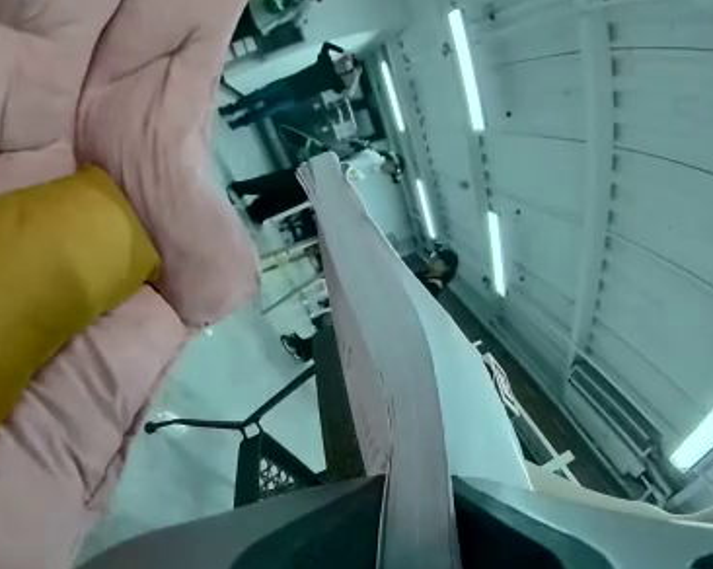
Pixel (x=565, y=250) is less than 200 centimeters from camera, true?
No.

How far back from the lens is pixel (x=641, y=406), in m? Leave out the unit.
1.892

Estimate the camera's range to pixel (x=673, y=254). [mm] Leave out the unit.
1402

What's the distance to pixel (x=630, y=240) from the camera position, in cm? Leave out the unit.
178.9

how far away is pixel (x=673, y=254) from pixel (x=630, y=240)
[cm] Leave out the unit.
41.1

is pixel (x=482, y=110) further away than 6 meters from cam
No.

